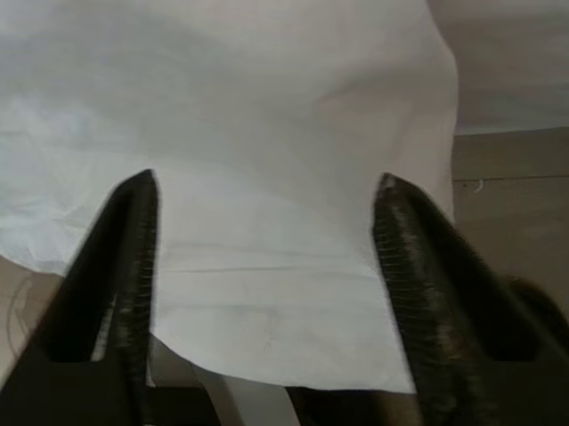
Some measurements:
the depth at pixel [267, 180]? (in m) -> 0.206 meters.
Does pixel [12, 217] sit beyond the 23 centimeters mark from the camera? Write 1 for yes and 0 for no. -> 1
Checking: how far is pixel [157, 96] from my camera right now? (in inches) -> 7.9 inches.
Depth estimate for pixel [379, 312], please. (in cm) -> 21.6 centimeters.
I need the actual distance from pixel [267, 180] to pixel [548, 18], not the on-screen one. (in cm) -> 11.8 centimeters.
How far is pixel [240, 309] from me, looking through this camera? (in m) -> 0.230 meters.
